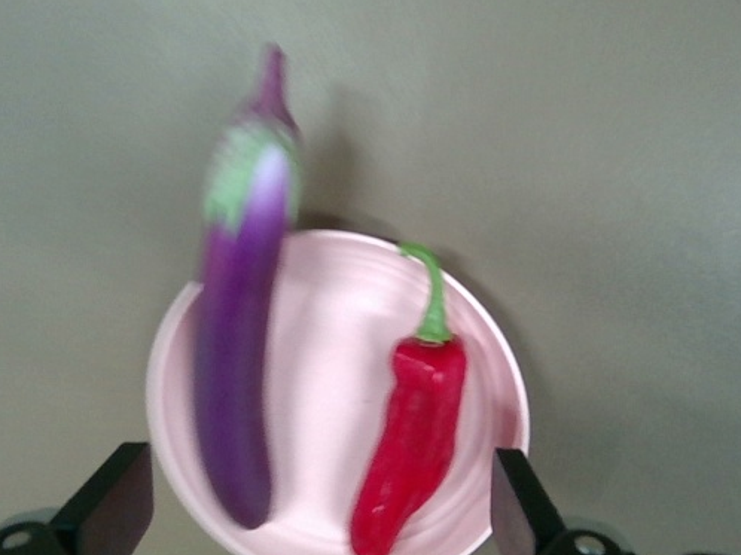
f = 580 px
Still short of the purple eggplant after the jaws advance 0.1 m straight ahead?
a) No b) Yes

a) No

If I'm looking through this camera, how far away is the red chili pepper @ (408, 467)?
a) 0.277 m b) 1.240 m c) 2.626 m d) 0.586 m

a) 0.277 m

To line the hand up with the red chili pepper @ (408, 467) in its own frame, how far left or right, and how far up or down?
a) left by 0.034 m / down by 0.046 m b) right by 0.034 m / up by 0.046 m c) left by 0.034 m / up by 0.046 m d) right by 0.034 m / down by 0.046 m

d) right by 0.034 m / down by 0.046 m

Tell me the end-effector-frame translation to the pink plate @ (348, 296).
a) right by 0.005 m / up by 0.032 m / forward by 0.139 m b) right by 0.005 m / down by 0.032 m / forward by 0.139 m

a) right by 0.005 m / up by 0.032 m / forward by 0.139 m

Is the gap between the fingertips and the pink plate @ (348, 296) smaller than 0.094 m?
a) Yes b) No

b) No

